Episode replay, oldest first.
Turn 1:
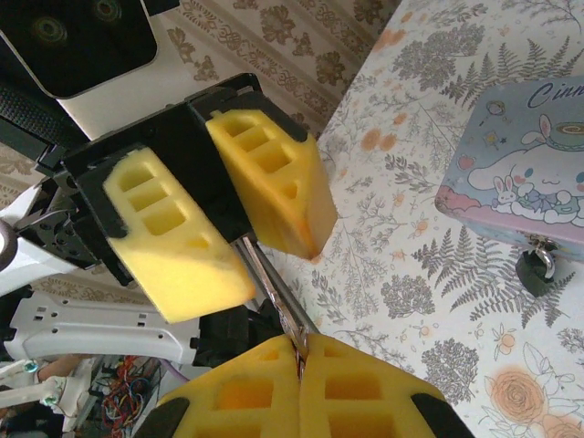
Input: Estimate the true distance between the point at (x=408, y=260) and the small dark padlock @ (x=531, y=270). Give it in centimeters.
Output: The distance is about 14.5 cm.
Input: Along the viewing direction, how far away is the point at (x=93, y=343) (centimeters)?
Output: It's about 39.3 cm away.
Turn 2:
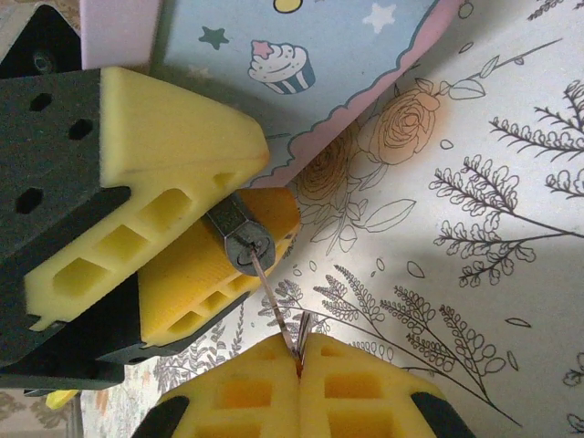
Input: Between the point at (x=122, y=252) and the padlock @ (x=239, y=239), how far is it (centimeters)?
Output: Just about 2.8 cm.
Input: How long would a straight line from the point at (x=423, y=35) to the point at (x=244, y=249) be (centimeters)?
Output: Just about 7.0 cm.
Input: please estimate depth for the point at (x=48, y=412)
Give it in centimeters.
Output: Approximately 57.9 cm.
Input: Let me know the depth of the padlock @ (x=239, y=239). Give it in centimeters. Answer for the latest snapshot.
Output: It's roughly 9.2 cm from the lens.
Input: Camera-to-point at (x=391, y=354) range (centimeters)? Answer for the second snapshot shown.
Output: About 10.0 cm.
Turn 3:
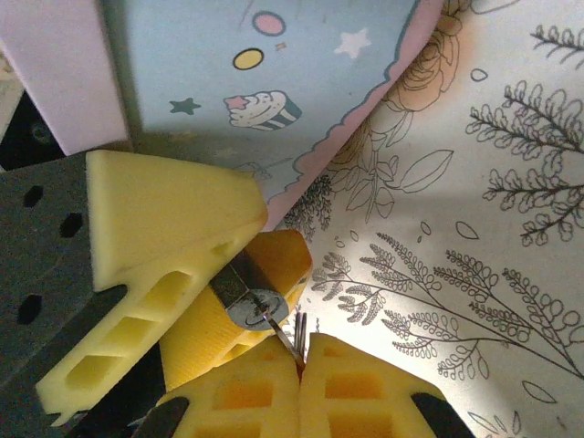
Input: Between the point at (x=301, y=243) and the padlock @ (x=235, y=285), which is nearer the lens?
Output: The padlock @ (x=235, y=285), by the look of it.
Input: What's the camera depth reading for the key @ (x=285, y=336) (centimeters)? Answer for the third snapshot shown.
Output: I'd estimate 8.7 cm.
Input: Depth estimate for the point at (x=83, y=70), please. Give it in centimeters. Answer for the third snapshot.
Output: Depth: 6.1 cm.
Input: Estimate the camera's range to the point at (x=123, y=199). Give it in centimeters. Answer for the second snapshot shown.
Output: Looks like 6.9 cm.
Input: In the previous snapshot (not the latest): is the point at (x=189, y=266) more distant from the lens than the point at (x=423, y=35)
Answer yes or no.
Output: Yes
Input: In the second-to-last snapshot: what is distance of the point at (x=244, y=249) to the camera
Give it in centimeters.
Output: Approximately 9.6 cm.
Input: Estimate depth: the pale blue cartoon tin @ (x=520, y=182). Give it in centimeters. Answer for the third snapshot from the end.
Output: That's 27.6 cm.
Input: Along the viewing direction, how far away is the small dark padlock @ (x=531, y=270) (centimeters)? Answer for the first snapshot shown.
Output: 28.9 cm, roughly.
